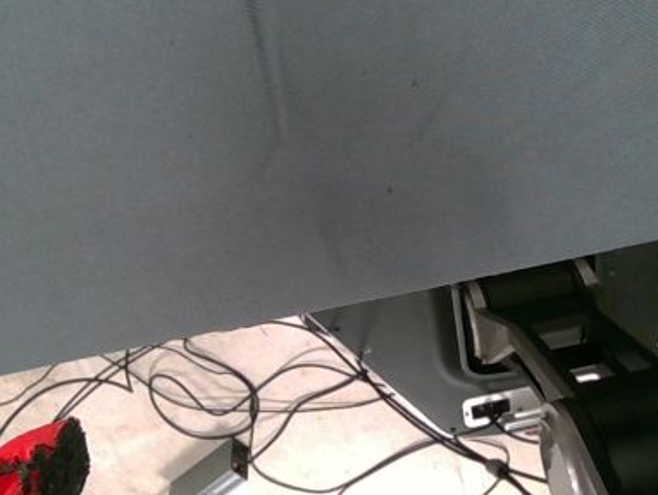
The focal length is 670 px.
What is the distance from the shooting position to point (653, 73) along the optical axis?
0.738 feet

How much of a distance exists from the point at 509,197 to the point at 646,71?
0.195 feet

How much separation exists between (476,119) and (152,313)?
13.5cm

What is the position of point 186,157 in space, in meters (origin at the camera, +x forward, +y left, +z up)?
(0.225, 0.047, 0.029)

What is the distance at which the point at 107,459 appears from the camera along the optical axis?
133.7cm

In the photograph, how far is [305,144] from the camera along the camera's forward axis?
226 millimetres

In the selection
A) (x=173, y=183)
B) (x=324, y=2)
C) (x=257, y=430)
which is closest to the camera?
(x=324, y=2)

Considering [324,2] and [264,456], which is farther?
[264,456]

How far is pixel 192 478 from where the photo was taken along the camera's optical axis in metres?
1.338

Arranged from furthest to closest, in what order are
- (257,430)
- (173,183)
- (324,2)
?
(257,430) > (173,183) > (324,2)

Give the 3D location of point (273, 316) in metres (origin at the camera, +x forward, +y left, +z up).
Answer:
(0.256, 0.022, -0.027)

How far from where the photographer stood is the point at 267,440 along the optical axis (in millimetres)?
1343

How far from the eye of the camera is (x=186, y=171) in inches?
8.93

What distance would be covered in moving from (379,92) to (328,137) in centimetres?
2.2

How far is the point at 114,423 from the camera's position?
1.296 m

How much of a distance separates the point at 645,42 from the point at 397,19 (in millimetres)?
82

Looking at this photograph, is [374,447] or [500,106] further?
[374,447]

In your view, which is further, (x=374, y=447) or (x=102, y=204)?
(x=374, y=447)

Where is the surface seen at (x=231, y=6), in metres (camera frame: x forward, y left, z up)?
(0.205, 0.029, 0.072)

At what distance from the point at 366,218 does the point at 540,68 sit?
7.5cm

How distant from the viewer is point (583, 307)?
81.7 cm

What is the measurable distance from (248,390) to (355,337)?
438 mm

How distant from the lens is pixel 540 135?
0.759 ft
